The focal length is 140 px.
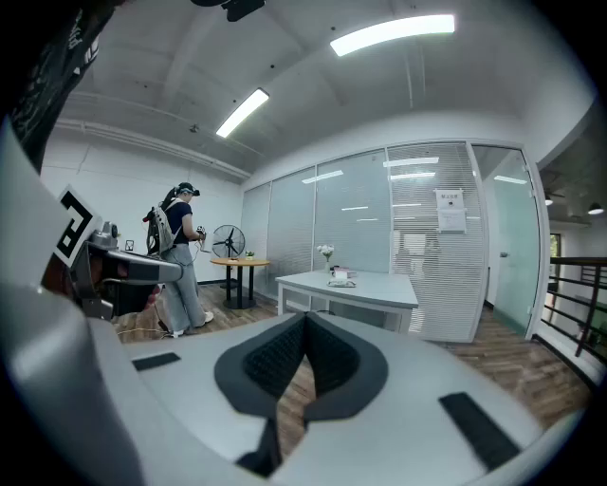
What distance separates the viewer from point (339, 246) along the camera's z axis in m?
1.954

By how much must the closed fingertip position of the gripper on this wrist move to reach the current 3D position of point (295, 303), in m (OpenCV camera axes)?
(-0.180, 0.988, 2.269)

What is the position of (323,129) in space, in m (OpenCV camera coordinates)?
(0.325, -2.098, 2.229)

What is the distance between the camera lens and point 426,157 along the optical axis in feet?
4.295

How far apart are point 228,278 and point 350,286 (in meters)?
2.235

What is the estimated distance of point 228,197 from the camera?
3.425 m

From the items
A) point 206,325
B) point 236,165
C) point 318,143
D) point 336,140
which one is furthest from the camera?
point 236,165

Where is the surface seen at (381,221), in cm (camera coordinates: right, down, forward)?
(92.8, -26.6, 163.4)

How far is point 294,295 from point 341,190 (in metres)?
1.869

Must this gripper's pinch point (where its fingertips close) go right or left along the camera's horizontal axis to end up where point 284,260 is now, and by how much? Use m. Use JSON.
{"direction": "left", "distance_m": 0.395}

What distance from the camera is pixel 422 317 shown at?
4.137 ft

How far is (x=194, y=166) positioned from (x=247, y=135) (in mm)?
1527

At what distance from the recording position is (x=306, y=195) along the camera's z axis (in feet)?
7.724

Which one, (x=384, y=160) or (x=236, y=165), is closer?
(x=384, y=160)

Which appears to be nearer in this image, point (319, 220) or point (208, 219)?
point (319, 220)

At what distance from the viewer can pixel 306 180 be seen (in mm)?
2377

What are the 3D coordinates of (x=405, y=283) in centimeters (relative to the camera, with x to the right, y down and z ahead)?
(83.8, 33.9, 104.9)

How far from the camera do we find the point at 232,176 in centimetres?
355.3

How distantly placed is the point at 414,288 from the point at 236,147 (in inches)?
183.18

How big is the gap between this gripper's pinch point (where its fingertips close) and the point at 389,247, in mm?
1763

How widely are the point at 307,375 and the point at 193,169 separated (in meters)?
4.425

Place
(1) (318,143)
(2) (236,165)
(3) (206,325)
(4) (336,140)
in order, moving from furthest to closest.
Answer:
(2) (236,165)
(1) (318,143)
(4) (336,140)
(3) (206,325)

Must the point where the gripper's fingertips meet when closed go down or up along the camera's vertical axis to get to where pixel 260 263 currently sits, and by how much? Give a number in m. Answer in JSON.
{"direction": "down", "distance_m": 0.258}

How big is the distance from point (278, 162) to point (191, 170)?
2.196 meters

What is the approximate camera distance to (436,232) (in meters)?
1.261

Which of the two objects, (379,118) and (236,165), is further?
(236,165)

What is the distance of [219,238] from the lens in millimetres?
3041
